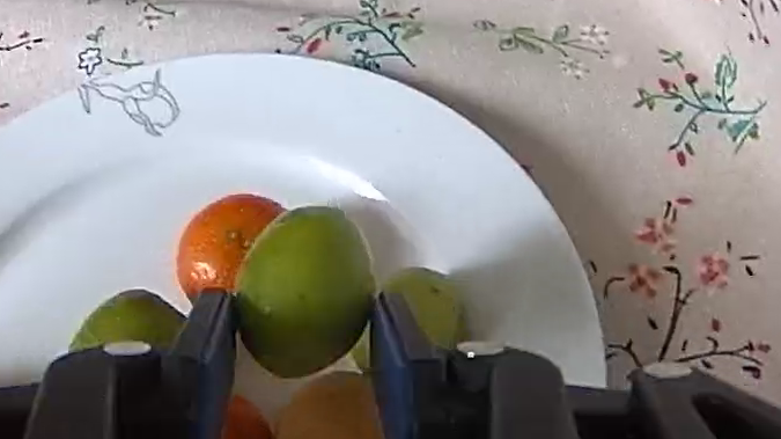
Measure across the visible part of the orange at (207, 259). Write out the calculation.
True span ≈ 2.9 cm
Edges: (185, 295), (249, 194)
Apparent span = sqrt((249 - 185)^2 + (295 - 194)^2) = 120 px
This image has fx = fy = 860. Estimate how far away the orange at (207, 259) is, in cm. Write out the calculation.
Distance = focal length * true span / apparent span = 860 * 2.9 / 120 = 20.8 cm
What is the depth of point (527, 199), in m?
0.213
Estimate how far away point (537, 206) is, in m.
0.211
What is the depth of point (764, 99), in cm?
22.0
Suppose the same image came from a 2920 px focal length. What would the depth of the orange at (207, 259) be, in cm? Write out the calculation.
Distance = focal length * true span / apparent span = 2920 * 2.9 / 120 = 70.6 cm
